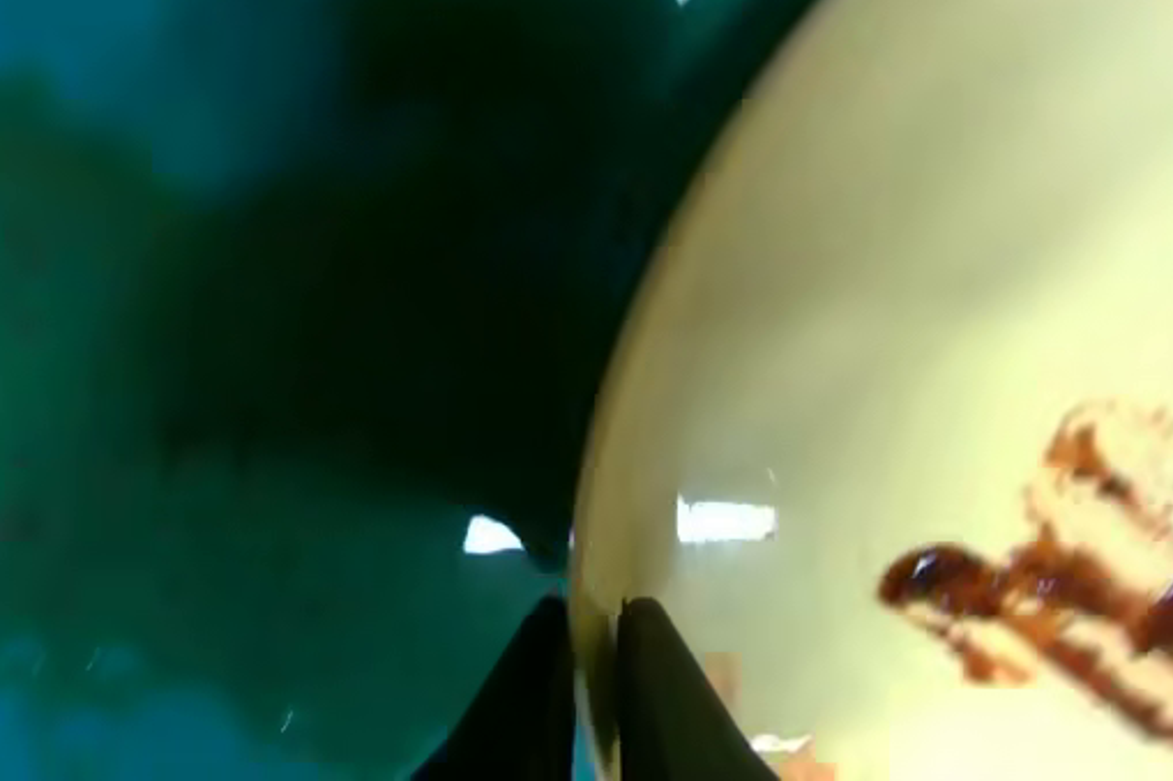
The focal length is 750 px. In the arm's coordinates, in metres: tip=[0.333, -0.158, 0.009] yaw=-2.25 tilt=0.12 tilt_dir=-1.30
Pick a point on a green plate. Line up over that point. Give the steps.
Green plate: pixel (964, 252)
Where the gripper would land: (583, 565)
Gap right in the image ≈ 0.047 m
Gap up in the image ≈ 0.047 m
Image right, in the arm's axes = (cos(yaw), sin(yaw)) = (cos(-2.25), sin(-2.25)) = (-0.628, -0.778)
Image up, in the arm's axes = (-sin(yaw), cos(yaw)) = (0.778, -0.628)
Move = gap right × image right + gap up × image up = 0.047 × (-0.628, -0.778) + 0.047 × (0.778, -0.628) = (0.007, -0.066) m
New position = tip + move = (0.333, -0.158) + (0.007, -0.066) = (0.340, -0.224) m
Length of the move = √(0.007² + (-0.066)²) = 0.066 m
Lined up before moving (within 0.02 m)? 0.066 ≥ 0.02, so no
